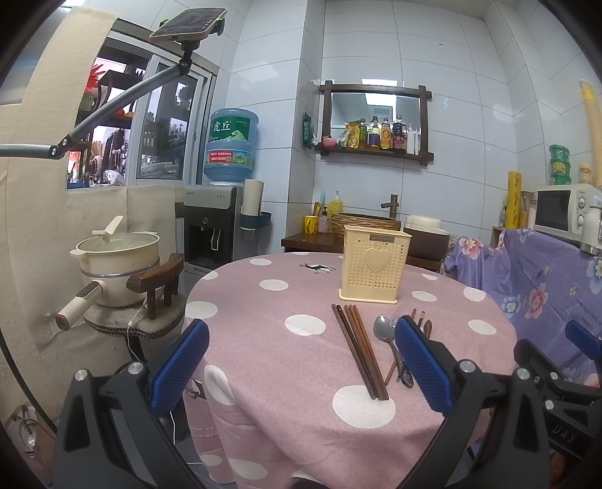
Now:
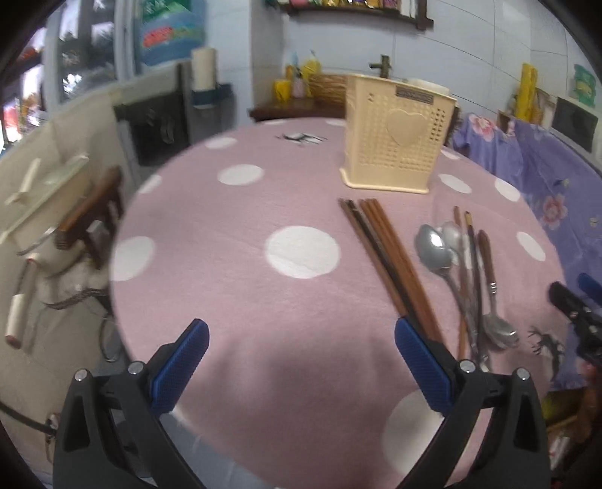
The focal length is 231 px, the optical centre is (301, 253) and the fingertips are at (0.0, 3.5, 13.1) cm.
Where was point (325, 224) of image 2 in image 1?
[322, 316]
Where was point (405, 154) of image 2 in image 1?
[377, 277]
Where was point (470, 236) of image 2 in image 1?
[418, 324]
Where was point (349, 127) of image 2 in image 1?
[343, 261]
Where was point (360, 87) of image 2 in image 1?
[349, 235]
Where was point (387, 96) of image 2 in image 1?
[365, 241]
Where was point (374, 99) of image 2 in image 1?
[357, 243]
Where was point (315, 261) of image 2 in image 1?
[311, 329]
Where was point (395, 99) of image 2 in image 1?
[369, 242]
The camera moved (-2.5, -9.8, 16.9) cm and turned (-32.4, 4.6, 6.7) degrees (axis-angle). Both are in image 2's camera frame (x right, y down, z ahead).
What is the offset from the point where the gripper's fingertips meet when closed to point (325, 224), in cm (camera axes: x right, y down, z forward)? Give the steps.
Match in image 1: (322, 316)
Lens distortion: too large to triangulate
Depth: about 24.8 cm
Right of the camera = (x - centre x) * depth / focal length = (325 - 301) * 24.8 / 231 = 2.6 cm
Down from the camera = (y - centre y) * depth / focal length = (224 - 253) * 24.8 / 231 = -3.1 cm
Offset = (right, down, depth) - fingertips = (2.6, -3.1, 24.8) - (0.0, 3.5, 13.1) = (2.6, -6.6, 11.7) cm
If I closed now, would that point be between the fingertips? no
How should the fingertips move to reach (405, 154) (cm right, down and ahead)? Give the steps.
Match in image 1: (377, 277)
Lens distortion: too large to triangulate
Depth: about 26.7 cm
Right of the camera: about 13.8 cm
Down from the camera: about -13.3 cm
Offset = (right, down, depth) - fingertips = (13.8, -13.3, 26.7) - (0.0, 3.5, 13.1) = (13.8, -16.8, 13.6) cm
If I closed now, would that point be between the fingertips? no
